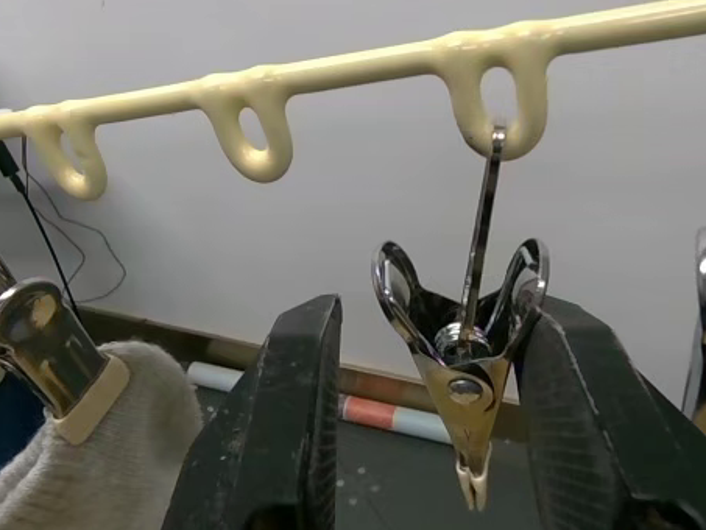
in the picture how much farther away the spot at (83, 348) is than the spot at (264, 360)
approximately 2.3 inches
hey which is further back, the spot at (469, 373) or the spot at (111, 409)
the spot at (111, 409)
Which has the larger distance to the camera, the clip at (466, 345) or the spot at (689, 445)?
the clip at (466, 345)
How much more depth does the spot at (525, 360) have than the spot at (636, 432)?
approximately 1.2 inches
